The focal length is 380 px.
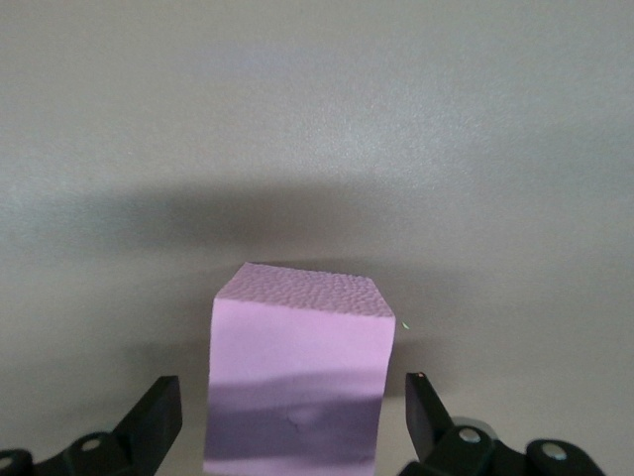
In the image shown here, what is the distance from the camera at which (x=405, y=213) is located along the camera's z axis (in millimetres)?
177

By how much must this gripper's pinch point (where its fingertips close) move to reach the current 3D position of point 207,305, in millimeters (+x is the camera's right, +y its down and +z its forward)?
(-42, -28, 18)

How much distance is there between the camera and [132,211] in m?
0.175

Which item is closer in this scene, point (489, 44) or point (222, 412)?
point (222, 412)

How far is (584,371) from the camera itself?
190 millimetres

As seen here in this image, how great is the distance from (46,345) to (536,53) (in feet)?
0.867

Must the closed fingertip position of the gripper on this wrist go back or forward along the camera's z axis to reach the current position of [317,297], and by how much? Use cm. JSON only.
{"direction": "back", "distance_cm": 2.9}

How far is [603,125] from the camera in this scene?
0.172m

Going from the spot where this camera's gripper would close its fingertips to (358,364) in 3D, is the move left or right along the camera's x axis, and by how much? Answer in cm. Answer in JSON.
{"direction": "right", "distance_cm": 2.3}

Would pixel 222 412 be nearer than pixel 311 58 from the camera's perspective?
Yes

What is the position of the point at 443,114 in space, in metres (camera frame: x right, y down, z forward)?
(0.055, -0.056, 0.170)

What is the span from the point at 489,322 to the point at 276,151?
130 mm

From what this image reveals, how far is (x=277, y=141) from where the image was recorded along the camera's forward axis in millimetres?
171

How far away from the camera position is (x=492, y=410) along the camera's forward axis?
19.2 cm

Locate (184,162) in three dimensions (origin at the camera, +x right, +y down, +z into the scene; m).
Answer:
(-0.060, -0.035, 0.172)

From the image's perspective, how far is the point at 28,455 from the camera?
0.326 feet

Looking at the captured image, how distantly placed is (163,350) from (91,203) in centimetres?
7.6

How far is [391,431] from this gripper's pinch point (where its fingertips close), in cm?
6.7

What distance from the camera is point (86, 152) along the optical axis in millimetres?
170

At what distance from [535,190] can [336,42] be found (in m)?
0.112

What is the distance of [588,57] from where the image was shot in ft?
0.550

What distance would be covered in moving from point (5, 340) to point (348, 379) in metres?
0.171

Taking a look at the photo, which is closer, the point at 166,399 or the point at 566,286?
the point at 166,399

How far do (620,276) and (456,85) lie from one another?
0.397 feet

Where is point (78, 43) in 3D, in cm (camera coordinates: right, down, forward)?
(-10.4, -8.5, 16.4)
